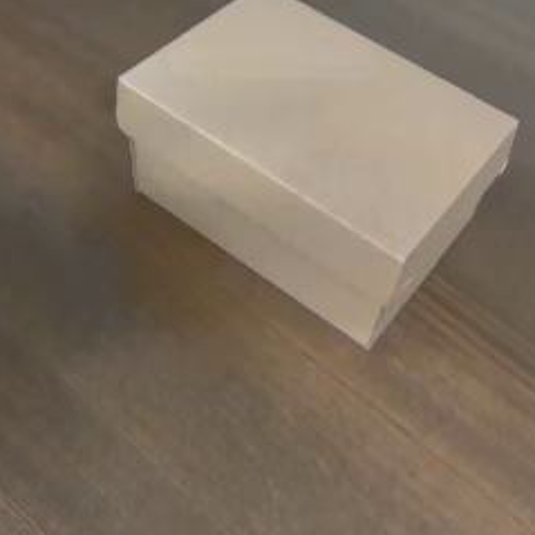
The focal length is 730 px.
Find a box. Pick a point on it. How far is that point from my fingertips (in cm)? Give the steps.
Where the fingertips would meet: pixel (307, 468), depth ≈ 9.5 cm
Box: pixel (323, 157), depth ≈ 39.9 cm
Forward = object depth − fingertip depth = 39.9 − 9.5 = 30.4 cm
Right of the fingertips ≈ 0.8 cm
Down from the fingertips ≈ -5.9 cm
Total distance = √(forward² + right² + down²) = √(30.4² + 0.8² + (-5.9)²) = 31.0 cm
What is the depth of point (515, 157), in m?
0.562
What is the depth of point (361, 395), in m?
0.424
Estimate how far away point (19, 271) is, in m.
0.448
